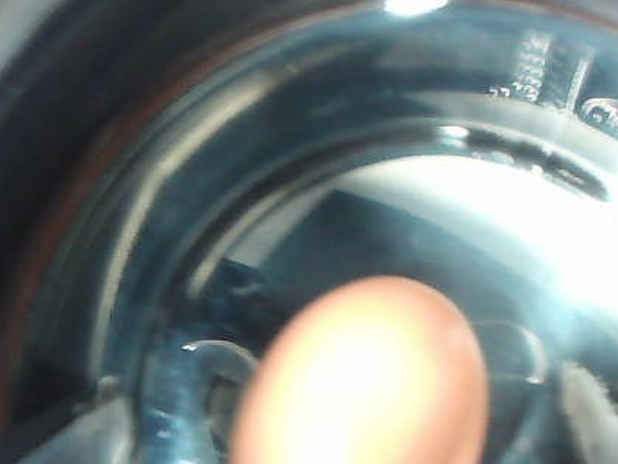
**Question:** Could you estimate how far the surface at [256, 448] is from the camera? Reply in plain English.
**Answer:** Seen from the camera, the surface at [256, 448] lies at a depth of 9.9 cm.

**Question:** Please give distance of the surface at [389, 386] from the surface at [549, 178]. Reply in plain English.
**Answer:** The straight-line distance between the surface at [389, 386] and the surface at [549, 178] is 7.1 cm.

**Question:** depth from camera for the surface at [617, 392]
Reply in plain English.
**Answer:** In this image, the depth of the surface at [617, 392] is roughly 13.1 cm.

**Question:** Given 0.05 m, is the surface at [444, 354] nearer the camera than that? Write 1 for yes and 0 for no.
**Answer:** 0

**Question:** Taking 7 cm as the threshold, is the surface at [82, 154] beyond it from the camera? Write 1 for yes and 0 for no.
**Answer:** 1

